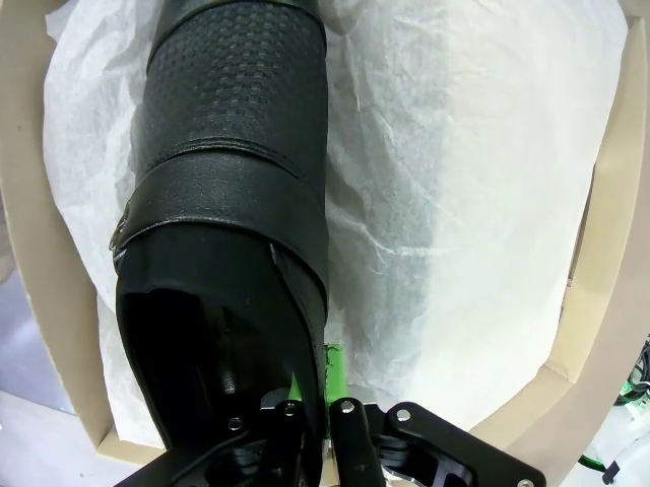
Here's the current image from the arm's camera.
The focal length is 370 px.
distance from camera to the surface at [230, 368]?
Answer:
Close to 5.0 in.
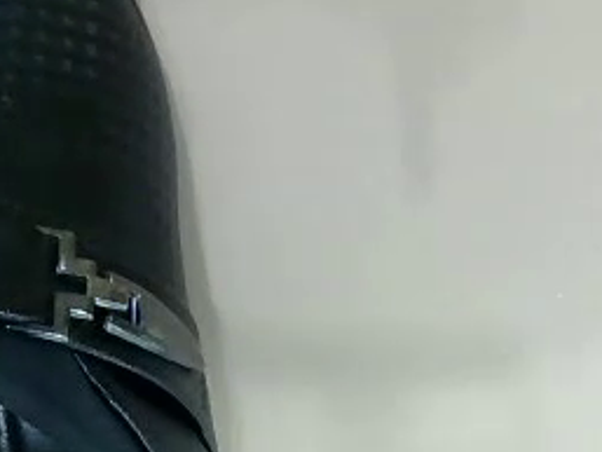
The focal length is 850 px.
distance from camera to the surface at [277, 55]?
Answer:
Close to 8.8 in.
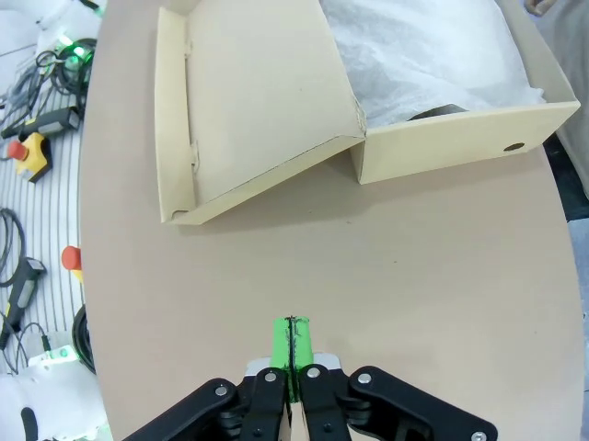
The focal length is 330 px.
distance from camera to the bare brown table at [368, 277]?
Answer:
Close to 12.7 in.
